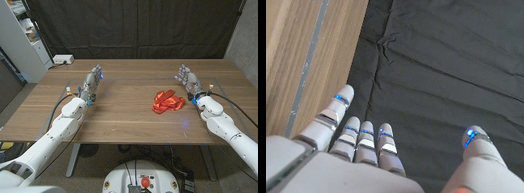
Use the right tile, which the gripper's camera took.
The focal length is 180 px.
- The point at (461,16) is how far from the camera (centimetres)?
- 74.6 centimetres
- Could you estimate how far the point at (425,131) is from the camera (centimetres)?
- 65.8 centimetres
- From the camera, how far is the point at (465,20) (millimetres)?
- 748 millimetres
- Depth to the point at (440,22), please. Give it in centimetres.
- 72.3 centimetres
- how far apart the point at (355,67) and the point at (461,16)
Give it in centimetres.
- 46.3 centimetres
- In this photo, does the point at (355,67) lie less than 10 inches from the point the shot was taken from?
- No
